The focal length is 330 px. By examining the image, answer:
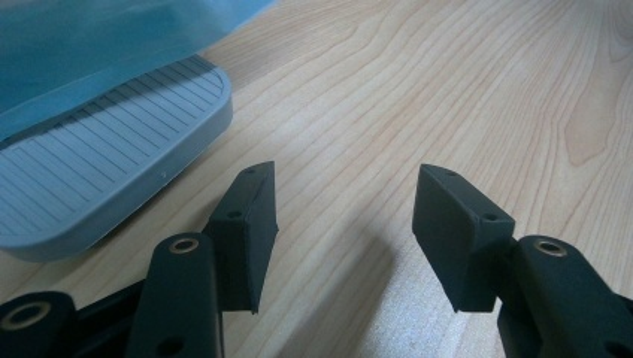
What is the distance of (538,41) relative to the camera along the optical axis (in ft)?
0.701

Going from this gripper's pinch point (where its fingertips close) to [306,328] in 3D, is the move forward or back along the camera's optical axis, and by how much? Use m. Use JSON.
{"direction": "back", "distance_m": 0.019}

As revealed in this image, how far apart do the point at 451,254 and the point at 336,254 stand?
41mm

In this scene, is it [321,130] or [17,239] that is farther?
[321,130]

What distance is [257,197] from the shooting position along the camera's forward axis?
3.06 inches

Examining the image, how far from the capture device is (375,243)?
114mm

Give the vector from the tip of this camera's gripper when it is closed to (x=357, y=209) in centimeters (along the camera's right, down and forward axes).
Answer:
(0.5, 0.4, 0.6)

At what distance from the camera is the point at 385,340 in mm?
97

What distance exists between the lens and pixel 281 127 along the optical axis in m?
0.132

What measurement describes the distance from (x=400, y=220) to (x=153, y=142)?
8.6cm

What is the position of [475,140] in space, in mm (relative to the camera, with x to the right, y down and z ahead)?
(74, -18, 151)

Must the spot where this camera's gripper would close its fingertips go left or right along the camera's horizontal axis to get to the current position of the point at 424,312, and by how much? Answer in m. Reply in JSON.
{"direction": "right", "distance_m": 0.025}

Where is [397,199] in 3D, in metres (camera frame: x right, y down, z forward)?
(0.031, 0.008, 0.125)

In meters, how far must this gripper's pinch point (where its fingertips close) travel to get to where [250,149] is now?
0.041

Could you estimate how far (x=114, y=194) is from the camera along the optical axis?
7.3 centimetres

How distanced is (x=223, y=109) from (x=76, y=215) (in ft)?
0.142

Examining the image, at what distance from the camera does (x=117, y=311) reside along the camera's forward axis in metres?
0.061

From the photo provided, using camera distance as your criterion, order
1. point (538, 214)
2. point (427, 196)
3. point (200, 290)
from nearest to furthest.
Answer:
point (200, 290), point (427, 196), point (538, 214)

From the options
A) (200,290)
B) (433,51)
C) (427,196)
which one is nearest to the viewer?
(200,290)

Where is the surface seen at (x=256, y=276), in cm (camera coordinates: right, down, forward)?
(-1.4, 2.2, 7.3)

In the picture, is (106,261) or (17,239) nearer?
(17,239)

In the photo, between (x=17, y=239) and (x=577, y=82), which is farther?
(x=577, y=82)

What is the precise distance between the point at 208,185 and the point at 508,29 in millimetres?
219

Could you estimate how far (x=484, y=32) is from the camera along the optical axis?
204mm

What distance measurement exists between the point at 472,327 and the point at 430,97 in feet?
0.345

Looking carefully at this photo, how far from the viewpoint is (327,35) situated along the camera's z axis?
0.170m

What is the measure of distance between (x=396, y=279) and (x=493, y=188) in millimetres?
64
